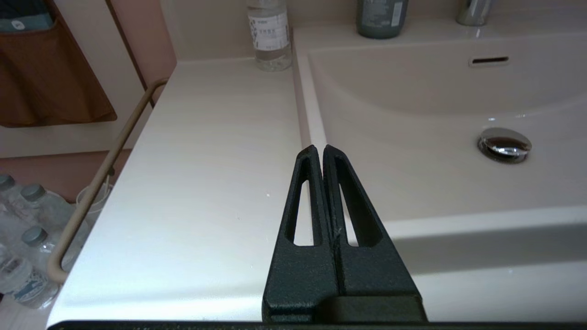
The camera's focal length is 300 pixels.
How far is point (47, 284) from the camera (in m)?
0.65
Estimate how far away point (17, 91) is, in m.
0.57
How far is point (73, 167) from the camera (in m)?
0.76
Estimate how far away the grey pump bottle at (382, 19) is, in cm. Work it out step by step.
Actual size: about 7.3 cm
Edge pixels: (356, 19), (404, 19)
Size in the image = 404 - 356 = 48 px
Distance from the camera = focal length * actual size / size in the image = 300 * 7.3 / 48 = 45.6 cm
